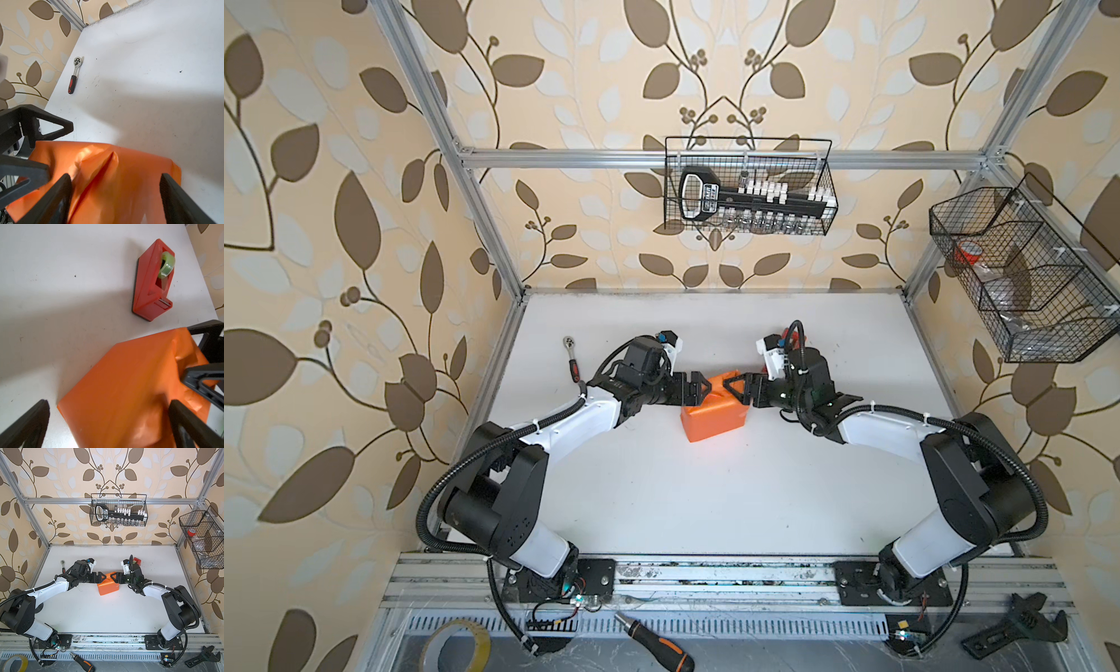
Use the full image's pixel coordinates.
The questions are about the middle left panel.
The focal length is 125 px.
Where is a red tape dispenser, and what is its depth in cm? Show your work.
Position in the image: (152, 282)
Opposite edges: (135, 278), (171, 282)
Size in the image = sqrt((171 - 135)^2 + (282 - 278)^2) = 36 px
True size: about 7.9 cm
Distance from the camera = focal length * true size / size in the image = 125 * 7.9 / 36 = 27.4 cm
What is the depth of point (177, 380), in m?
0.11
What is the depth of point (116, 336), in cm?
24.7
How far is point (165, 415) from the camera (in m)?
0.09
